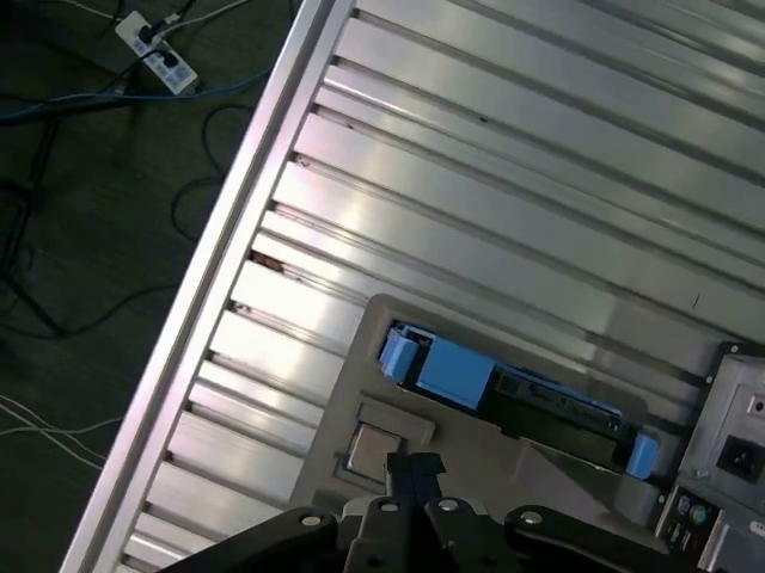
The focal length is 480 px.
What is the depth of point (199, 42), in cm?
120.4
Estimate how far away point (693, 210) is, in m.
0.355
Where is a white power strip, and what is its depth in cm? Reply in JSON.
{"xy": [179, 78], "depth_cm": 118.5}
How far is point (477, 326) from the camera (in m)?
0.348
